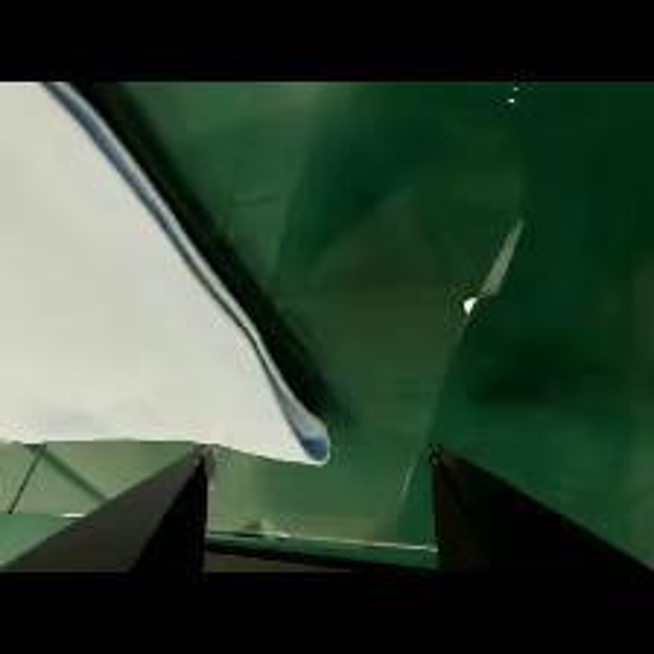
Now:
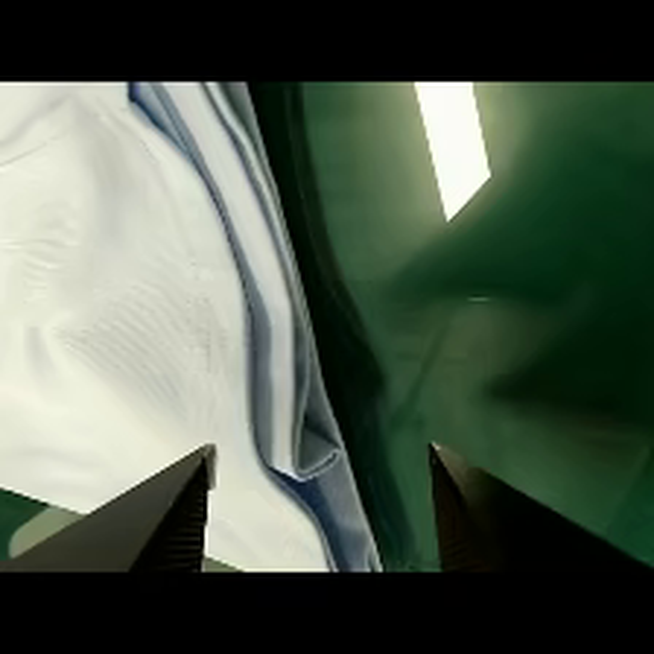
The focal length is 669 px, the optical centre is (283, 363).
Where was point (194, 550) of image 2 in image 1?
on the gripper
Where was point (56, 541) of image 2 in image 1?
on the gripper
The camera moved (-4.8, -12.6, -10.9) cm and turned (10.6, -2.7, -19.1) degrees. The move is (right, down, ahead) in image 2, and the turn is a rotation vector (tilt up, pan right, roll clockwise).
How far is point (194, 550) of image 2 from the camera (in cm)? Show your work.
Match in image 1: it moves with the camera, so can't triangulate
Depth ≈ 15.0 cm
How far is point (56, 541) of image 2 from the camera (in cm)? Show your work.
Match in image 1: it moves with the camera, so can't triangulate
Depth ≈ 11.2 cm
